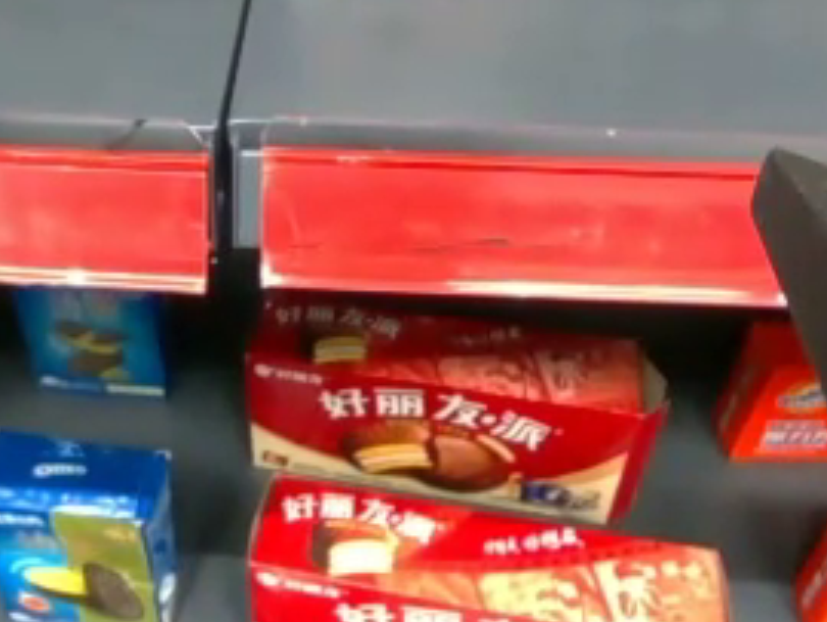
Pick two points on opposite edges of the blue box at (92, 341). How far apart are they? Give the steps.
Real size: about 9.1 cm
Edges: (29, 341), (160, 341)
Size in the image = 160 - 29 = 131 px
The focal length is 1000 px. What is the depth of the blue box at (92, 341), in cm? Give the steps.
Depth = focal length * real size / size in the image = 1000 * 9.1 / 131 = 69.5 cm
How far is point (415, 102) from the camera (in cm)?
27.6
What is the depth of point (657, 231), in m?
0.268
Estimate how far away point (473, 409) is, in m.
0.576
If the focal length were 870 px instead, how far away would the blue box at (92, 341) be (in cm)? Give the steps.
Depth = focal length * real size / size in the image = 870 * 9.1 / 131 = 60.4 cm
